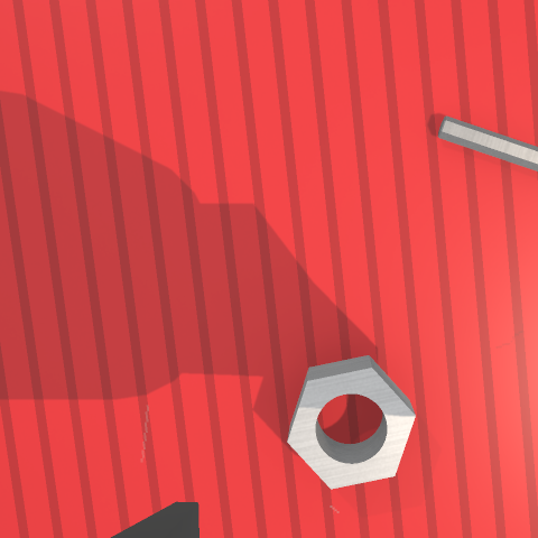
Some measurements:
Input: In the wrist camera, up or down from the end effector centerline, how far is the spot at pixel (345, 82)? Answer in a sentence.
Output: Offset is 10.3 cm up.
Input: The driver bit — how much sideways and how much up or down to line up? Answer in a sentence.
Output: Move 3.8 cm right and 8.4 cm up to align with the driver bit.
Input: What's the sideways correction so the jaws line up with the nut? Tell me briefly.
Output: 0.7 cm left, approximately.
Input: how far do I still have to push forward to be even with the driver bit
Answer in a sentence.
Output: That'd be 6.3 cm.
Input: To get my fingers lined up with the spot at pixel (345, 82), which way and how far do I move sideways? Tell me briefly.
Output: Roughly 0.9 cm left.
